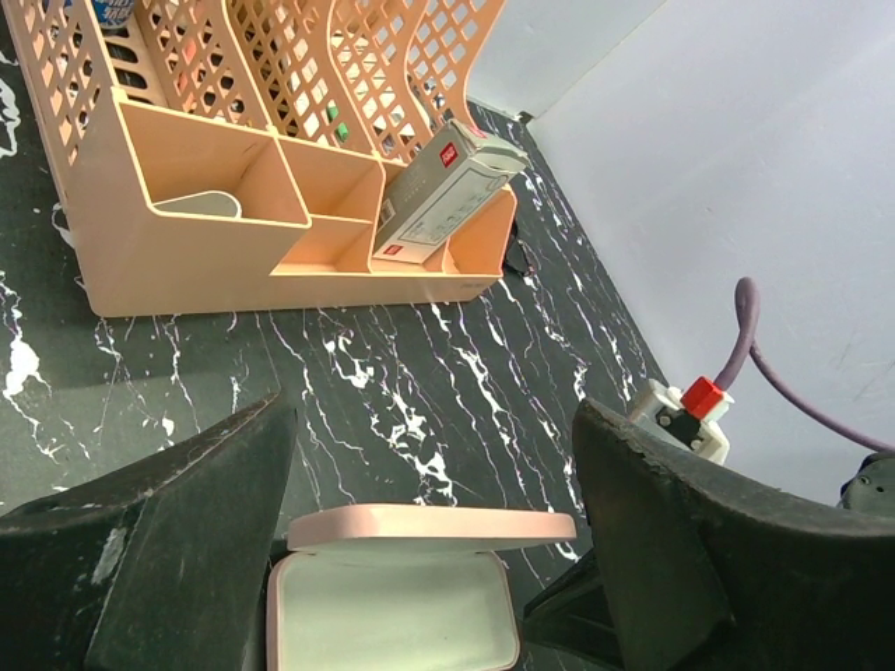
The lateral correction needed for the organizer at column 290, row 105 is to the left.
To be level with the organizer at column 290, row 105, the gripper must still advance 31.8 centimeters.
